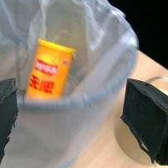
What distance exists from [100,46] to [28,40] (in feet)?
0.429

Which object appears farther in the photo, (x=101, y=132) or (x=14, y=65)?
(x=101, y=132)

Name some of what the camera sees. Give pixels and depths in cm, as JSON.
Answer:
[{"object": "can", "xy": [50, 67], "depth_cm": 30.0}]

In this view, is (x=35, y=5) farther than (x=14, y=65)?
No

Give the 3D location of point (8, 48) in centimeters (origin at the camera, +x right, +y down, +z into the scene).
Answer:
(-13.1, -6.3, 30.0)

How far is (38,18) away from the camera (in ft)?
0.973

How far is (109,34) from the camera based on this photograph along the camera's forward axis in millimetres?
261

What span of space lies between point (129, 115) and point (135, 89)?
15mm

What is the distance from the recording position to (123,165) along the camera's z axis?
0.408 m

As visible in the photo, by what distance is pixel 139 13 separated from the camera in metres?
1.012

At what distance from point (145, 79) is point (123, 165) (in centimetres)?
29.9

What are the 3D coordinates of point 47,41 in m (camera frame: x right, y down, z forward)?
(-0.066, -0.076, 0.318)

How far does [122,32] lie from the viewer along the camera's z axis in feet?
0.793

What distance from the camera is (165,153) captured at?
0.260 feet

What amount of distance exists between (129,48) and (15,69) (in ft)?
0.703

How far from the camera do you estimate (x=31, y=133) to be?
15.8 centimetres

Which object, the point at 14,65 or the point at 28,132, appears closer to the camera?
the point at 28,132

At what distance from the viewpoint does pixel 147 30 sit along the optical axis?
1.024 m
